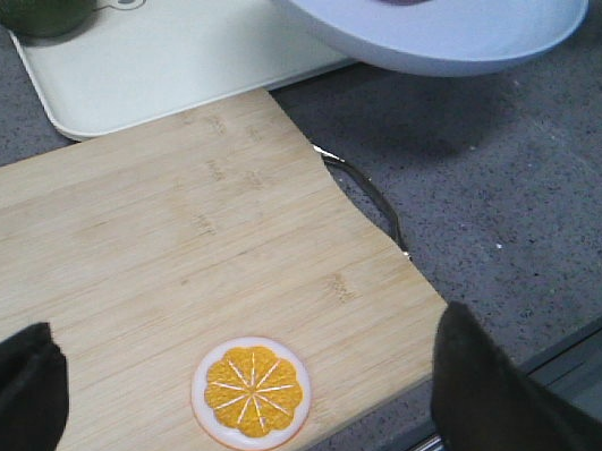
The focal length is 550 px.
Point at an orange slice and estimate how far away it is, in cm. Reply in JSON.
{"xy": [252, 388], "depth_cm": 27.3}
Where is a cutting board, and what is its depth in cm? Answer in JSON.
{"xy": [166, 238], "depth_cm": 32.9}
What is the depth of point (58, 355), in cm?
10.3
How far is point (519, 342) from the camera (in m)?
0.31
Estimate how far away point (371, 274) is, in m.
0.32
